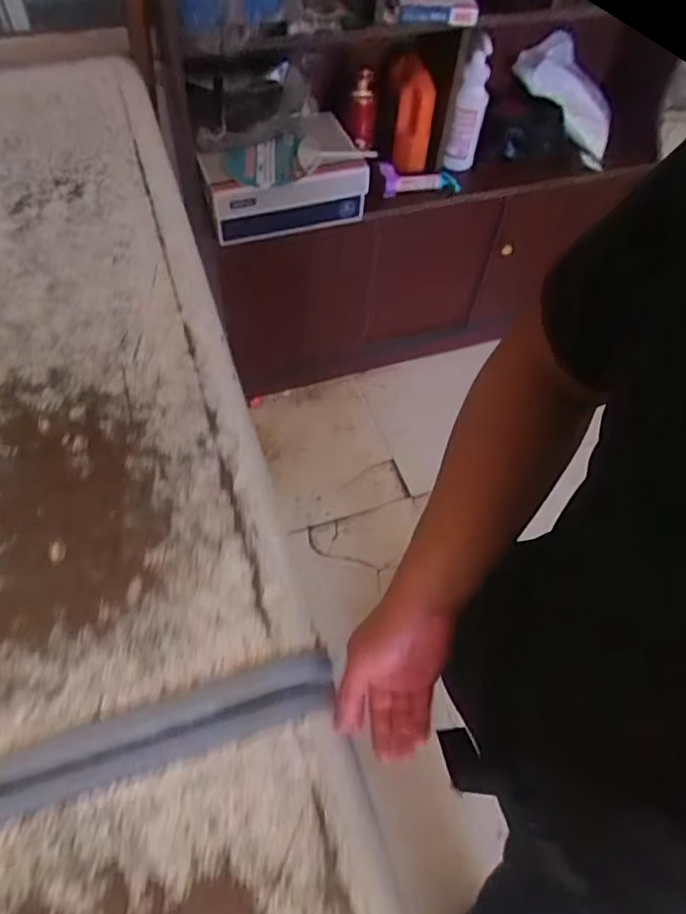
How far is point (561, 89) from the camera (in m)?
1.40
